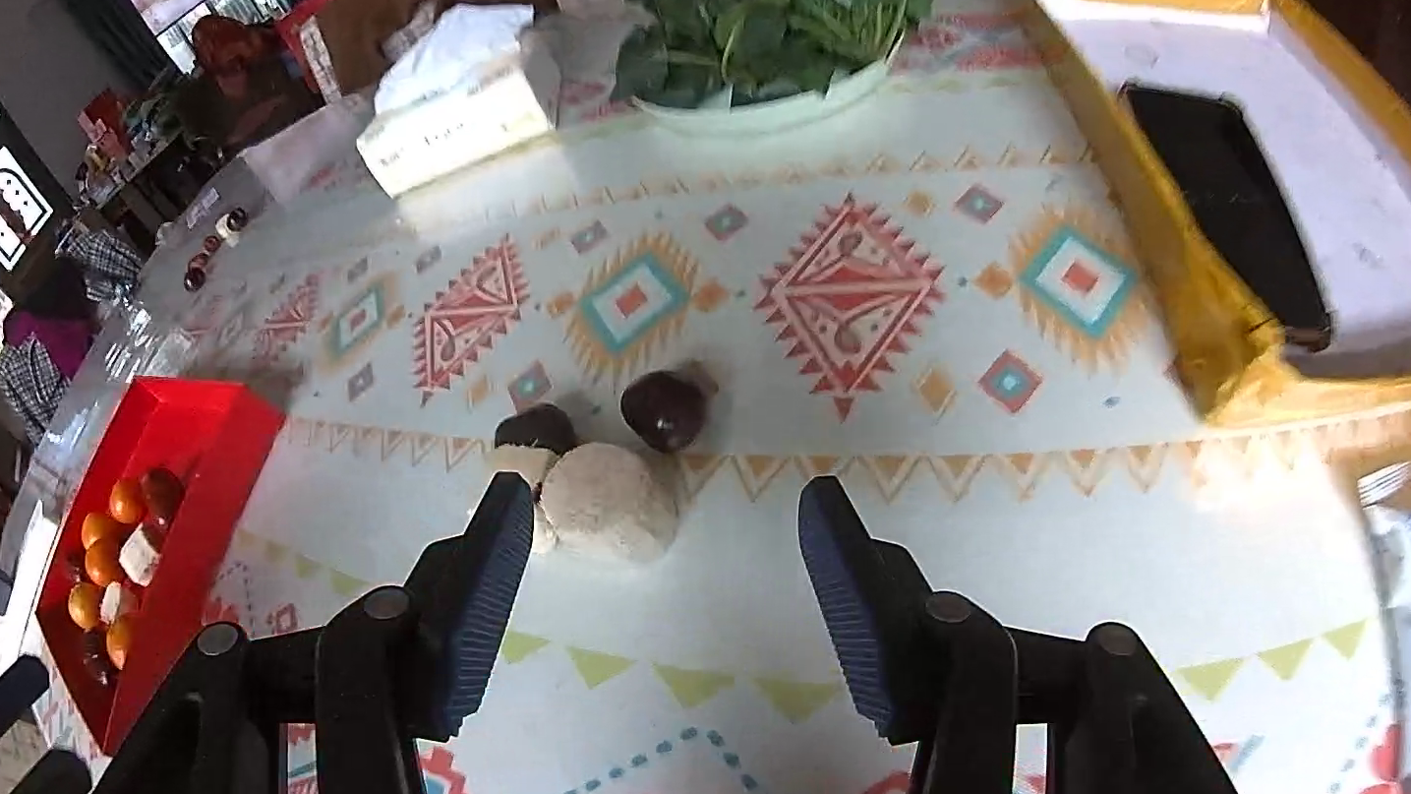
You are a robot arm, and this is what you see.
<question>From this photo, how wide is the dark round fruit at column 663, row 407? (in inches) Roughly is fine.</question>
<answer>1 inch</answer>
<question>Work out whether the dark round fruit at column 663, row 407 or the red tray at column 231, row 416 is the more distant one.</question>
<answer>the red tray</answer>
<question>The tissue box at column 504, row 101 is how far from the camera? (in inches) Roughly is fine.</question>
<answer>14 inches</answer>
